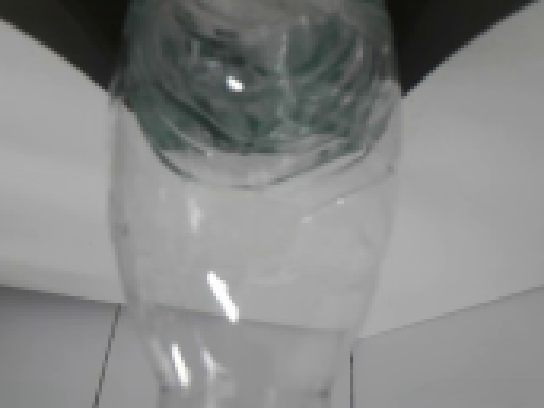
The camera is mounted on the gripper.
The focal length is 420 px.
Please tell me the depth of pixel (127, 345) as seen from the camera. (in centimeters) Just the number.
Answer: 65
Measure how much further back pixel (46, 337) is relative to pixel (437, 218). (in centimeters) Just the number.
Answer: 30
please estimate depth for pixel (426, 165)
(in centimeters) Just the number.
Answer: 26
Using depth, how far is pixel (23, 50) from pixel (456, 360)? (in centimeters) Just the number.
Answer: 51
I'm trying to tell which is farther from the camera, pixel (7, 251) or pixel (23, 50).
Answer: pixel (7, 251)
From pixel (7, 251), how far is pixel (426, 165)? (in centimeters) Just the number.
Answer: 46
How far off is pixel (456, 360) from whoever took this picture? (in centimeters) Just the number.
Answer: 50
